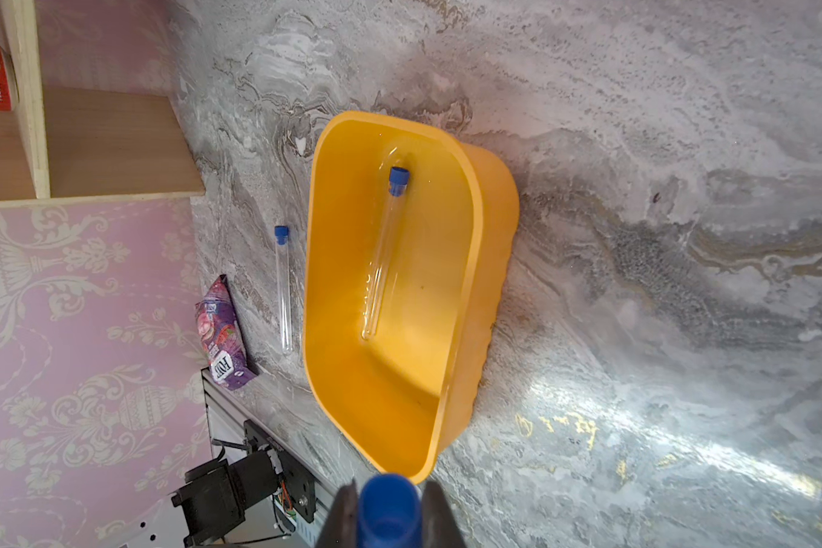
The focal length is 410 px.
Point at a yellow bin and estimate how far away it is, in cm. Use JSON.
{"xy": [393, 386], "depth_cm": 38.5}
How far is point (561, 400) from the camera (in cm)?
27.2
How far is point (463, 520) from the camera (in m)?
0.357
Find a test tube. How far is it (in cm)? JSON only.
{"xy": [397, 180], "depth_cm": 32.9}
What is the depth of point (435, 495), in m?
0.088
